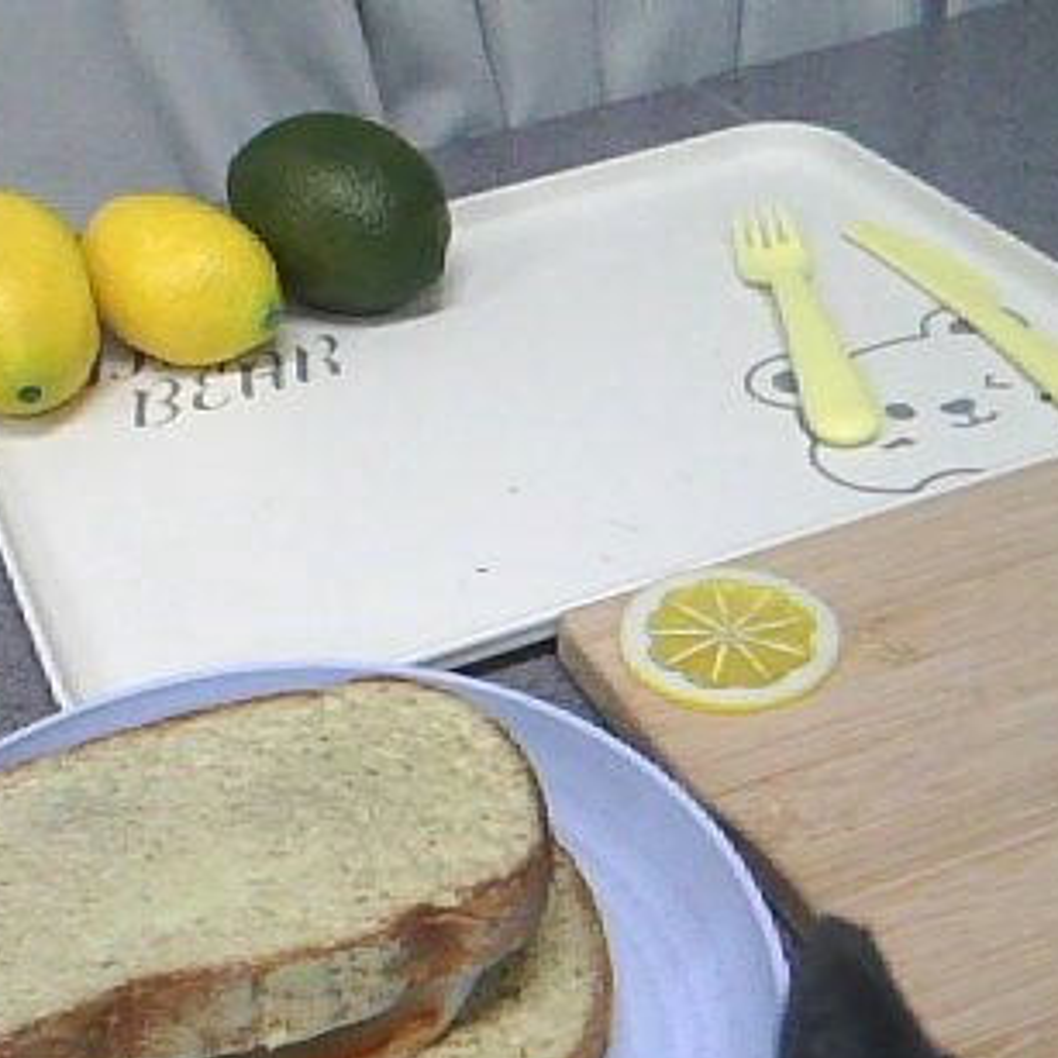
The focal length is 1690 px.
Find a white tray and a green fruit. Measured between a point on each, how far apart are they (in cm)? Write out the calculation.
White tray: pixel (411, 484), depth ≈ 55.1 cm
Green fruit: pixel (342, 198), depth ≈ 59.8 cm
Gap across the image ≈ 11.0 cm
Depth gap = 59.8 − 55.1 = 4.7 cm
Straight-line distance = √(gap across the image² + depth gap²) = √(11.0² + 4.7²) = 12.0 cm
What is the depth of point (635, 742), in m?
0.437
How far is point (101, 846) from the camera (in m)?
0.361
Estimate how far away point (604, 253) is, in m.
0.655
